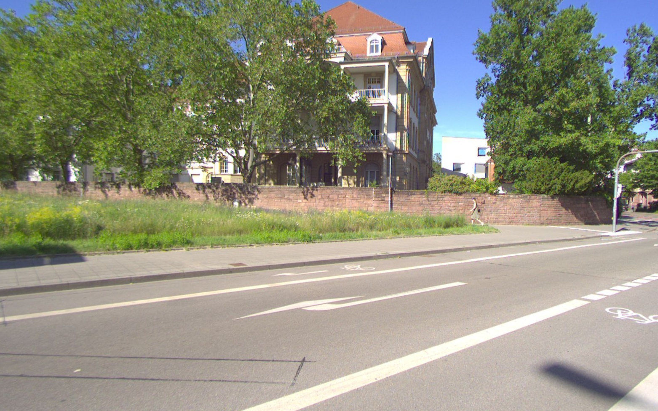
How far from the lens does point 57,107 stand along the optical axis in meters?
35.5

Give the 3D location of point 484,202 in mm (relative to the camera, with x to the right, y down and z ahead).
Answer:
(11360, -191, 29921)

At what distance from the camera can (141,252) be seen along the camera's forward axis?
10842 millimetres

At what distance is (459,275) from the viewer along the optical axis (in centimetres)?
907

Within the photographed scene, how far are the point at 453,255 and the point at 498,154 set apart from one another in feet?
149

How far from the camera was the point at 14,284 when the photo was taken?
729cm

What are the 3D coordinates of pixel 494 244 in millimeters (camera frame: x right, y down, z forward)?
(6503, 1465, 16074)

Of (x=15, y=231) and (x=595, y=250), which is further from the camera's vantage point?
(x=595, y=250)

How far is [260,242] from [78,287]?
6.07 metres

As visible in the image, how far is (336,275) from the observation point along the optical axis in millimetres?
9087

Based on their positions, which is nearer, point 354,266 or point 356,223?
point 354,266

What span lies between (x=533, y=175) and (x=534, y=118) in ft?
13.9

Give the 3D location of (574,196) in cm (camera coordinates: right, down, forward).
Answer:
(1948, -71, 3230)

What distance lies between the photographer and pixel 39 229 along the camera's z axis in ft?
36.8

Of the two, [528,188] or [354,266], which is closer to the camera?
[354,266]

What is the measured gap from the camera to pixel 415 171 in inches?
1916

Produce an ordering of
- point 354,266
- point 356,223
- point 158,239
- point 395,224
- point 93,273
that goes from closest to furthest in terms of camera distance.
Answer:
point 93,273 → point 354,266 → point 158,239 → point 356,223 → point 395,224

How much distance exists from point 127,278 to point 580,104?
32.9 m

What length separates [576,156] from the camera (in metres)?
32.8

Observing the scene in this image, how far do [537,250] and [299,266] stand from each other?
29.7 feet

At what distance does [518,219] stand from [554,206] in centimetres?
359

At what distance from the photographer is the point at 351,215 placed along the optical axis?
18.4m

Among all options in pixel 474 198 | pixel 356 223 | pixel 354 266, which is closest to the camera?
pixel 354 266
